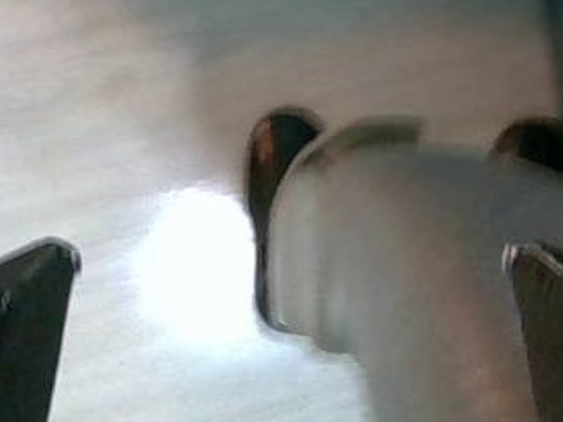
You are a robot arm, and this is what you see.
> Depth reading at pixel x=33, y=319?
A) 9.0 cm B) 2.7 cm C) 5.0 cm
A
> Looking at this photo, what's the depth of pixel x=65, y=226?
A) 57.3 cm B) 32.9 cm
A
> Looking at this photo, what's the depth of pixel x=97, y=54?
A) 30.0 cm B) 8.8 cm C) 16.2 cm D) 55.3 cm
D
